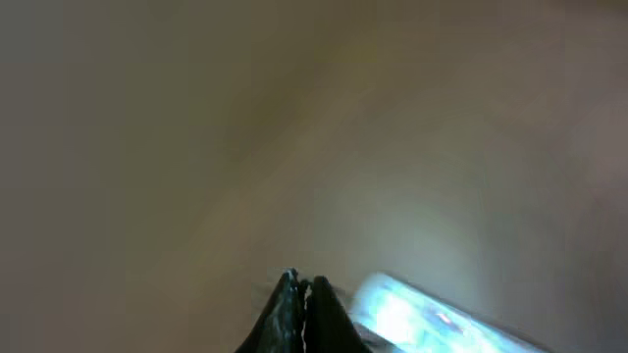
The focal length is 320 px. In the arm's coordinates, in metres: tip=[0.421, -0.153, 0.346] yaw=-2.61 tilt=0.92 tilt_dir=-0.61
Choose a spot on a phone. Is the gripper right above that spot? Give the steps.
Phone: pixel (404, 315)
Where the gripper would land: (452, 300)
Error right in the image ≈ -0.052 m
Error up in the image ≈ -0.017 m
Image right, in the arm's axes = (cos(yaw), sin(yaw)) = (cos(-2.61), sin(-2.61)) = (-0.862, -0.507)
Image up, in the arm's axes = (-sin(yaw), cos(yaw)) = (0.507, -0.862)
Move = error right * image right + error up * image up = -0.052 * (-0.862, -0.507) + (-0.017) * (0.507, -0.862) = (0.036, 0.041) m
New position = tip + move = (0.421, -0.153) + (0.036, 0.041) = (0.457, -0.112) m
Length of the move = sqrt(0.036^2 + 0.041^2) = 0.055 m
Lined up (within 0.02 m)? 0.055 >= 0.02, so no
